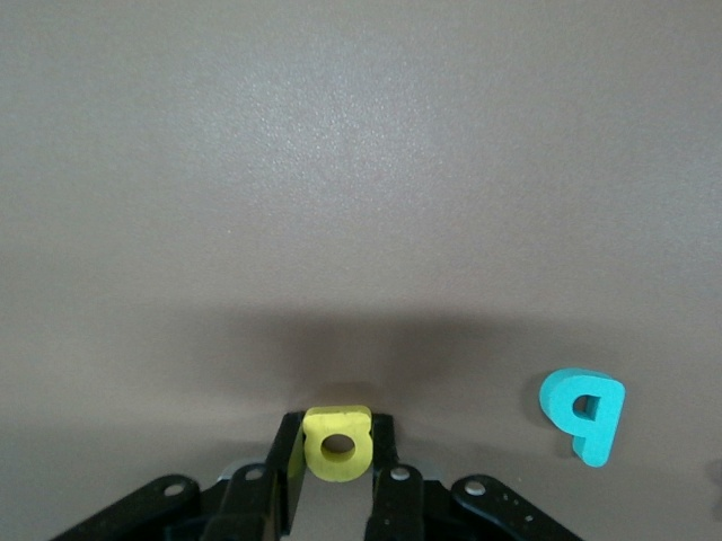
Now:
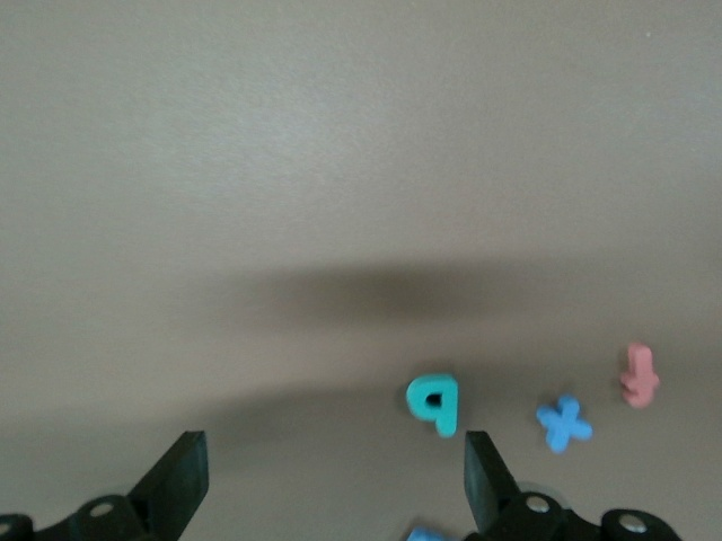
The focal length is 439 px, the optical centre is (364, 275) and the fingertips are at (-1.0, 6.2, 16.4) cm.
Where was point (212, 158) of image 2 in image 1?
out of view
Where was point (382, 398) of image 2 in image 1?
[499, 388]
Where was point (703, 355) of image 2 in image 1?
out of view
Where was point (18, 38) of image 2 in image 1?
out of view
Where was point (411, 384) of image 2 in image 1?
[552, 374]
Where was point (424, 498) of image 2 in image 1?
out of view
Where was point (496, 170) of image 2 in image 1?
out of view
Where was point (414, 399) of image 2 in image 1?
[556, 398]
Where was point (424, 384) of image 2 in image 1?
[576, 380]
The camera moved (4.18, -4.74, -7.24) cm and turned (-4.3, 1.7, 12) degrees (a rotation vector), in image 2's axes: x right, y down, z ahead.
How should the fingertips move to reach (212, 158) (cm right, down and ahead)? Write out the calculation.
In image 1: out of view, so can't triangulate
Depth by eye ≈ 20.8 cm
Right of the camera = (x - centre x) × depth / focal length = (212 - 364) × 20.8 / 439 = -7.2 cm
Down from the camera = (y - centre y) × depth / focal length = (158 - 275) × 20.8 / 439 = -5.5 cm
From the fingertips = (right, down, depth) - fingertips = (-7.2, -5.5, 20.8) - (-1.0, 6.2, 16.4) = (-6.2, -11.7, 4.4) cm
Between the fingers? no
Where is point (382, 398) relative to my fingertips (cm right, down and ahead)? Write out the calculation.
In image 1: (499, 388)
Lens distortion: small
With the camera's turn undone = (499, 388) rotated by (4.3, -1.7, -12) degrees = (500, 325)
Shift in x = 500 - 382 = 118 px
Pixels from centre = 500 - 364 = 136 px
Depth = (focal length × move right - pixels from centre × move ahead) / shift = (439 × 4.18 - 136 × (-7.24)) / 118 = (1835.02 - (-984.64)) / 118 = 2819.66 / 118 = 23.9 cm
Right of the camera = (x - centre x) × depth / focal length = (382 - 364) × 23.9 / 439 = 1.0 cm
Down from the camera = (y - centre y) × depth / focal length = (398 - 275) × 23.9 / 439 = 6.7 cm
From the fingertips = (right, down, depth) - fingertips = (1.0, 6.7, 23.9) - (-1.0, 6.2, 16.4) = (2.0, 0.5, 7.5) cm
Between the fingers? no
